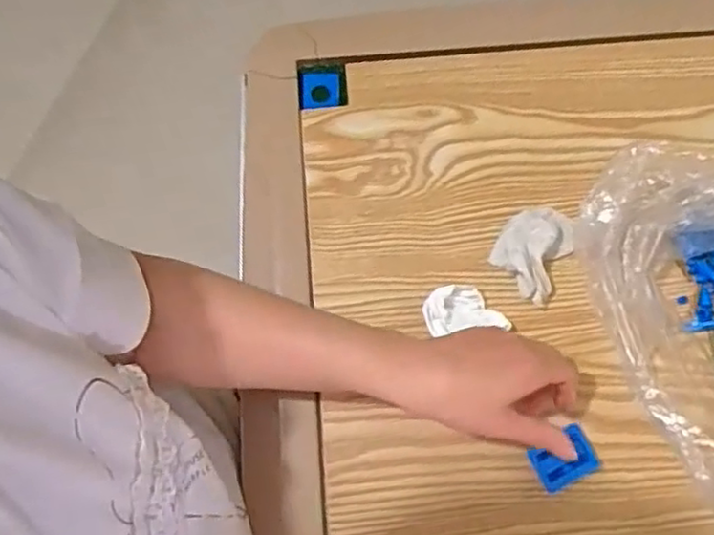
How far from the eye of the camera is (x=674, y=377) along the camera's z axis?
0.519m

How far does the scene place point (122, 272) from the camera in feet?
1.468

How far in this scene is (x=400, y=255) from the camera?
544 mm

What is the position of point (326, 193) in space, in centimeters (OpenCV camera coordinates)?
(-2.5, -6.1, 56.0)

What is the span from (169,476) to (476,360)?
0.669ft

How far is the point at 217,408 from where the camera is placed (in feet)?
1.857

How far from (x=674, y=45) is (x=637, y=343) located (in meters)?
0.283

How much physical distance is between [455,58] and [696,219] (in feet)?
0.786

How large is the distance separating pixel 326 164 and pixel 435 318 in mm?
158

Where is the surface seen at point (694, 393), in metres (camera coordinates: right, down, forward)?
(0.257, 0.096, 0.516)

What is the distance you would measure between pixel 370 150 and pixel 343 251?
92 mm

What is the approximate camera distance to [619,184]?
1.585ft

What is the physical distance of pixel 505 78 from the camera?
0.590 m

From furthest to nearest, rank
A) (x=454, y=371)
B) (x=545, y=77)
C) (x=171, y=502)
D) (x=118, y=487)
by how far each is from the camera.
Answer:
(x=545, y=77)
(x=454, y=371)
(x=171, y=502)
(x=118, y=487)

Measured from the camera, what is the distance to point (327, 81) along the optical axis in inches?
23.71

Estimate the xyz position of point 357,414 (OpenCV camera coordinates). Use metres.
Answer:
(0.000, 0.111, 0.511)

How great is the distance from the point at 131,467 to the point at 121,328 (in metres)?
0.099

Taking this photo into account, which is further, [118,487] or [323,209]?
[323,209]

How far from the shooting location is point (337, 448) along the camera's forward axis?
50.3 centimetres

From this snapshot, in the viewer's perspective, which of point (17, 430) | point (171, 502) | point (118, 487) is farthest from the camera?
point (171, 502)

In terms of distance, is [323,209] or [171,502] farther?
[323,209]

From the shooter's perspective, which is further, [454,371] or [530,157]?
[530,157]

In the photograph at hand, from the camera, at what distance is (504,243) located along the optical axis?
54.0 centimetres
